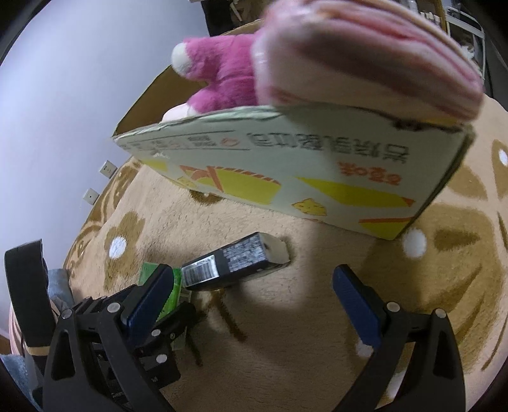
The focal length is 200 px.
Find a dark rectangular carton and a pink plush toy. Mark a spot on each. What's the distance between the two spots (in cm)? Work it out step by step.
Dark rectangular carton: at (235, 263), depth ≈ 10.8 cm
Pink plush toy: at (219, 79), depth ≈ 9.4 cm
Offset in the image plane ≈ 10.6 cm
Depth offset = 10.8 − 9.4 = 1.4 cm
Distance = √(offset in the image plane² + depth offset²) = √(10.6² + 1.4²) = 10.7 cm
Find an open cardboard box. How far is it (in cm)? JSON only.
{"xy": [317, 177], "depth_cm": 8.2}
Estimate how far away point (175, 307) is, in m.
0.134
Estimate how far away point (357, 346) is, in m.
0.094
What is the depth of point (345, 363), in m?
0.091
